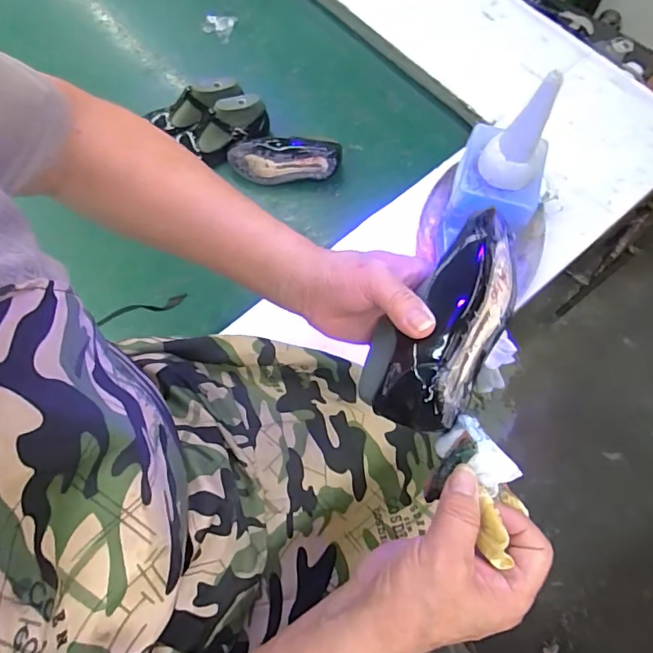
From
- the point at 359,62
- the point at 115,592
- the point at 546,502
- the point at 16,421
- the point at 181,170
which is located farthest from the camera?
the point at 546,502

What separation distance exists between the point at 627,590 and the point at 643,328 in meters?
0.729

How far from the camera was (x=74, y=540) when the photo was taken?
10.20 inches

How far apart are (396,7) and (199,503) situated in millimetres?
977

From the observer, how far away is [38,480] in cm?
22.5

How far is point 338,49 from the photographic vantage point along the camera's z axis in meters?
0.935

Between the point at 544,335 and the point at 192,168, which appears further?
the point at 544,335

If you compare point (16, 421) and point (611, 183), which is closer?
point (16, 421)

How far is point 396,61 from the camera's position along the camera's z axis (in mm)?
911

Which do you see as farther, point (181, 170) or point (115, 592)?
point (181, 170)

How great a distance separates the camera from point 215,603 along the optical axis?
1.340 feet

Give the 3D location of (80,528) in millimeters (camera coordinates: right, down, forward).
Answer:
(-130, 107, 261)

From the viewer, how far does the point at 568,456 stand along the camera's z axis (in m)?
1.337

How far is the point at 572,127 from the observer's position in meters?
0.796

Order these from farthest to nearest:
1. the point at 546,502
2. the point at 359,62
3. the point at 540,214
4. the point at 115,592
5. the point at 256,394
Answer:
the point at 546,502
the point at 359,62
the point at 540,214
the point at 256,394
the point at 115,592

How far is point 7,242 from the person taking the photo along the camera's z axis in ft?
0.842

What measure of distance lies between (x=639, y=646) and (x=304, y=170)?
1352 mm

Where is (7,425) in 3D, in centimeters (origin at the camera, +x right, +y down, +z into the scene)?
(-13.4, 4.1, 20.7)

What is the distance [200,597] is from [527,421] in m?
1.204

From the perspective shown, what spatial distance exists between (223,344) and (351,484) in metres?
0.199

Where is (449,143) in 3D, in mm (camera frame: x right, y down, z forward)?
(205, -304, 819)

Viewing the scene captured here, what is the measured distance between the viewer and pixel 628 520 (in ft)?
4.218

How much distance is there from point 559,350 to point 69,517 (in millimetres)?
1481
